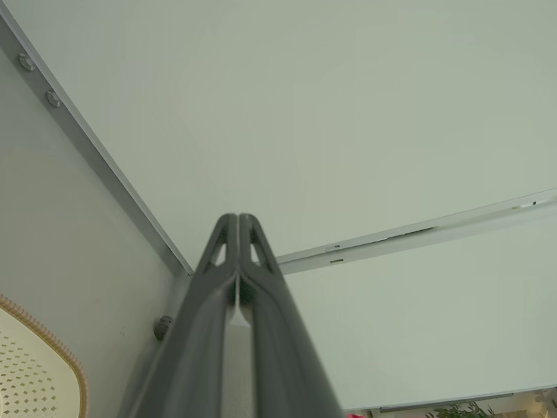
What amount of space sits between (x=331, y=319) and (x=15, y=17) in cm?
107.2

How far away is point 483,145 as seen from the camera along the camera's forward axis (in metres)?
0.709

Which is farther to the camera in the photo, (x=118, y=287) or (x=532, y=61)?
(x=118, y=287)

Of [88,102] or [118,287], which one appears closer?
[88,102]

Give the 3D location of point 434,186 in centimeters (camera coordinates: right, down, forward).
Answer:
(33.6, -5.0, 77.0)

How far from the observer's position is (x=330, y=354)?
3.811ft

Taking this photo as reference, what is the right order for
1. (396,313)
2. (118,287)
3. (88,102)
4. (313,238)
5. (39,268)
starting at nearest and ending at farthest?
1. (39,268)
2. (88,102)
3. (118,287)
4. (313,238)
5. (396,313)

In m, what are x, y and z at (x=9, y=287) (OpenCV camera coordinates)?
(-0.420, 0.124, 0.451)

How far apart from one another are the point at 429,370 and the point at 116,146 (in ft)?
4.129

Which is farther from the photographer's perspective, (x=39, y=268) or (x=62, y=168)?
(x=62, y=168)

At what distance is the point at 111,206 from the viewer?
29.43 inches

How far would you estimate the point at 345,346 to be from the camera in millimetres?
1138

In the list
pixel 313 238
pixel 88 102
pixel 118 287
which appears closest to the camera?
pixel 88 102

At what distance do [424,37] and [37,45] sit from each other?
68.4 centimetres

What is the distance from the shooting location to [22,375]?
0.374m

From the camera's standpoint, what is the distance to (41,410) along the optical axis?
0.377 m

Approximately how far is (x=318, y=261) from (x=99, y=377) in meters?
0.579

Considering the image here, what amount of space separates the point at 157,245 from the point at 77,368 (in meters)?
0.510

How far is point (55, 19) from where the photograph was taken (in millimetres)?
510

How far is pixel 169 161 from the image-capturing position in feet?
2.286

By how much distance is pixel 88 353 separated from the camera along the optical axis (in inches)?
22.42

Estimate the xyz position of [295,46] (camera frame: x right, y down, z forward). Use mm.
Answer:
(29, -281, 573)

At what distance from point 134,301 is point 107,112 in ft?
1.436
